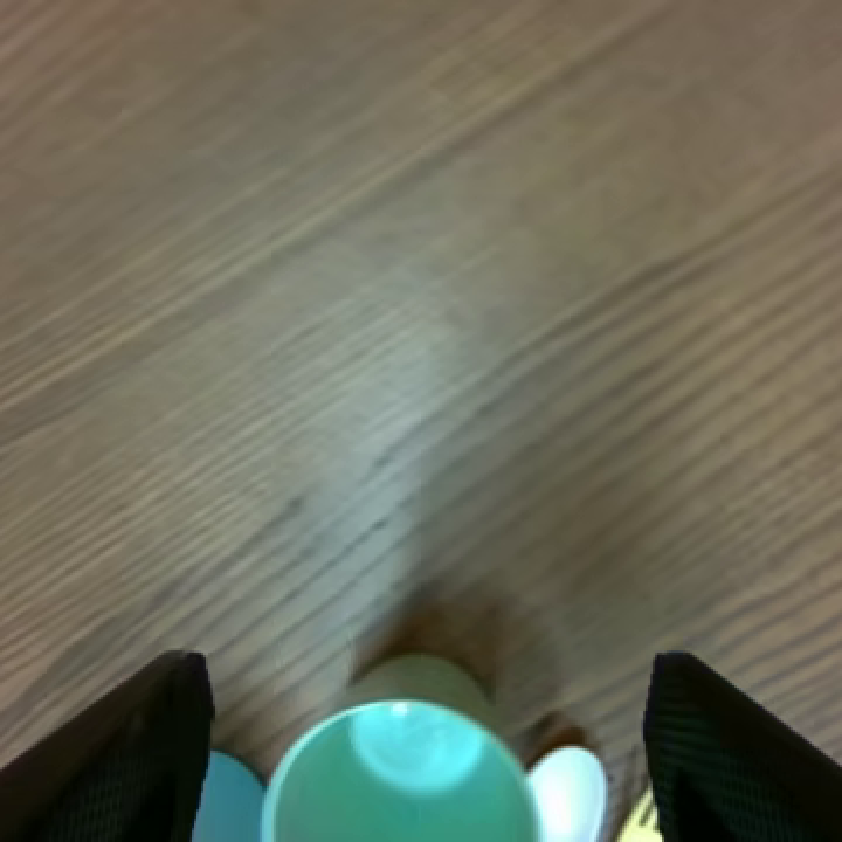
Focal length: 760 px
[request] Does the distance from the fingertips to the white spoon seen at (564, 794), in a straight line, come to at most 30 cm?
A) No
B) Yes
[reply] B) Yes
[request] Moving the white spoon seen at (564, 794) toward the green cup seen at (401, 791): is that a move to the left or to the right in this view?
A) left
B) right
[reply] A) left
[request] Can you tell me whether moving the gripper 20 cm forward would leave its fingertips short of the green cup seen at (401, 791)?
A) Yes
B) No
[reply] B) No
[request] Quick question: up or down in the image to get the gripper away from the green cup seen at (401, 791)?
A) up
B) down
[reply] A) up
